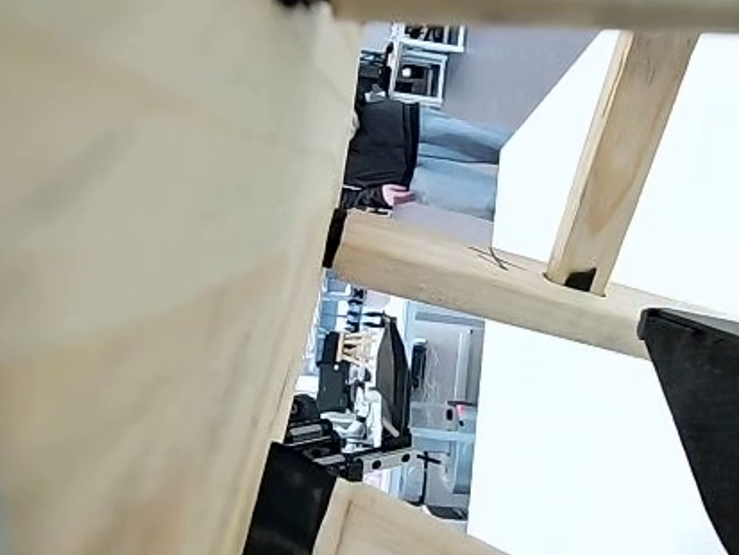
Seen from the camera, point (738, 256) lies at a depth of 27.9 cm.
Looking at point (4, 271) and point (564, 278), the one further back is point (564, 278).
Comparing point (736, 255) with point (194, 178), the object at greater depth is point (736, 255).
Seen from the camera, point (97, 162) lies at a depth of 3.6 cm.
A string stretched from point (738, 256) to point (730, 394) would measure 24.9 cm.
The scene depth at point (730, 394) is 7.3 cm.
